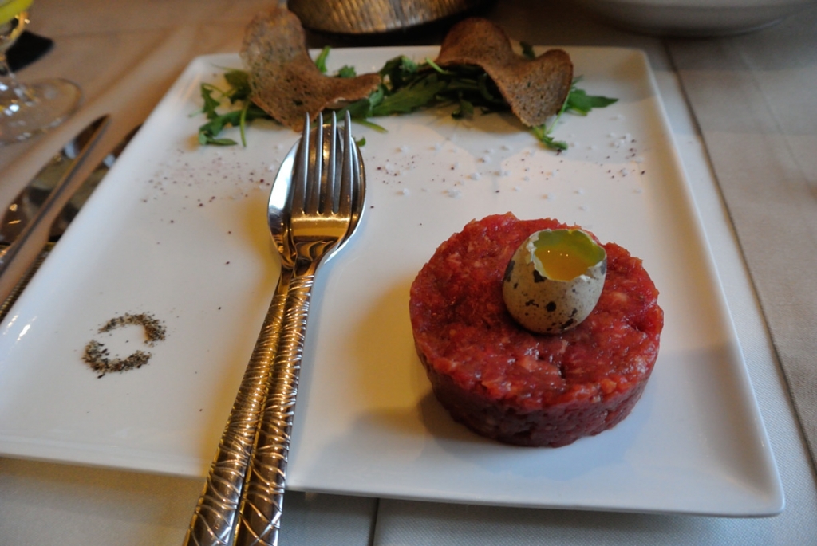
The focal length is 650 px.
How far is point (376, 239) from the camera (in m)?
0.259
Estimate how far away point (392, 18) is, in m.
0.365
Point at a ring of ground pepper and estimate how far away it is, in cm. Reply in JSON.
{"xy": [131, 361], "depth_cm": 22.1}
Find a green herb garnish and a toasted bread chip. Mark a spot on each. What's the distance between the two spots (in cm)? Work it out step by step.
Green herb garnish: at (392, 99), depth: about 31.9 cm
Toasted bread chip: at (294, 71), depth: about 32.3 cm
Difference across the image: about 5.1 cm
Depth difference = 32.3 - 31.9 = 0.4 cm
Total distance = sqrt(difference across the image^2 + depth difference^2) = sqrt(5.1^2 + 0.4^2) = 5.1 cm
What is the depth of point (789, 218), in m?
0.253
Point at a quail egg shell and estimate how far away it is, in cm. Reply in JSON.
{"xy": [554, 280], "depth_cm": 17.1}
